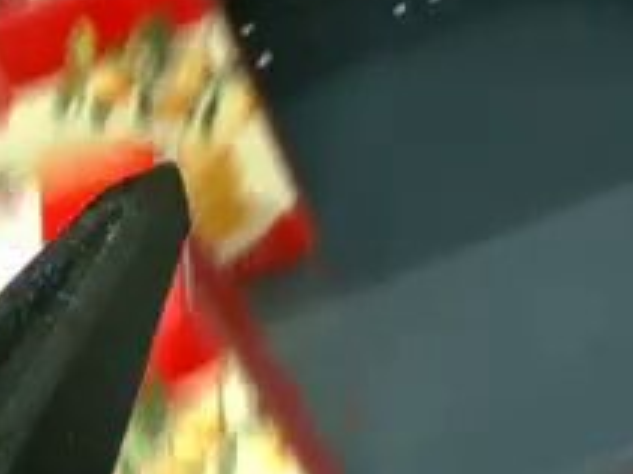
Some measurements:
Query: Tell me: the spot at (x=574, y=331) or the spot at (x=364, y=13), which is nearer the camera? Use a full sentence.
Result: When the spot at (x=574, y=331) and the spot at (x=364, y=13) are compared by distance to the camera, the closer is the spot at (x=574, y=331).
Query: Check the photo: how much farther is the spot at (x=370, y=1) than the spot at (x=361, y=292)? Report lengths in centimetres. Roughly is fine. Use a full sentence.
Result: The camera's distance to the spot at (x=370, y=1) is greater than its distance to the spot at (x=361, y=292) by 11 centimeters.
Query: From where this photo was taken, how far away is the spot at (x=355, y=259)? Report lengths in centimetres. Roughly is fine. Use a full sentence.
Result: The depth of the spot at (x=355, y=259) is 42 centimeters.
